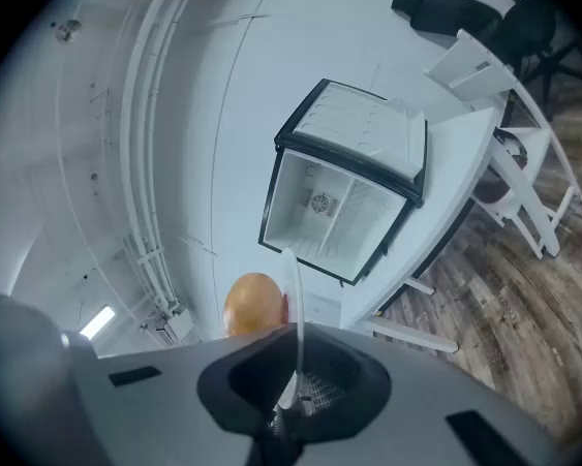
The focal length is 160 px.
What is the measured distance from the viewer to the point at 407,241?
396 mm

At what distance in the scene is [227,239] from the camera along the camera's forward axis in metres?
1.661

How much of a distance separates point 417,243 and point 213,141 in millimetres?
1590

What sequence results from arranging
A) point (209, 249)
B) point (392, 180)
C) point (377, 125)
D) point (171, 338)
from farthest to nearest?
point (171, 338) > point (209, 249) > point (377, 125) > point (392, 180)

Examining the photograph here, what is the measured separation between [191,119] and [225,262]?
5.220ft

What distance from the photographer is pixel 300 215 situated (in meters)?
0.783

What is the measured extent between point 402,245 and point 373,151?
29.1 cm

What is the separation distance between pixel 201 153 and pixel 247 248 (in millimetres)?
1048

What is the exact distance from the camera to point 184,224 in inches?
71.81

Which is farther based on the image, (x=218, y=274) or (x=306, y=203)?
(x=218, y=274)

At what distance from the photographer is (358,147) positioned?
1.312 ft

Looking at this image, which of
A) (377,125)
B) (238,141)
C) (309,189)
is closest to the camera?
(377,125)

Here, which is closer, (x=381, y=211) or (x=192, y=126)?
(x=381, y=211)

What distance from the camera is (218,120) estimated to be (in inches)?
44.46

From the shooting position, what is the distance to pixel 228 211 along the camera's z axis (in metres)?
1.497

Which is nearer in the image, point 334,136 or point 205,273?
point 334,136

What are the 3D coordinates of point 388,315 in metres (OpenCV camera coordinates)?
(0.911, 0.772, 1.195)

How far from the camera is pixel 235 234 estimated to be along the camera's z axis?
1593 millimetres

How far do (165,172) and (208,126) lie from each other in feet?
2.857

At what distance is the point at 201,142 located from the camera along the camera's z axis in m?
1.265

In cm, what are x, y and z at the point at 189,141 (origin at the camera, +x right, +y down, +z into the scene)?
(-99.1, -90.7, 129.2)

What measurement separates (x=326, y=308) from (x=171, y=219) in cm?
226.9

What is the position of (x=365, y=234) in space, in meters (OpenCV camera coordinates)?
(0.347, 0.002, 0.683)
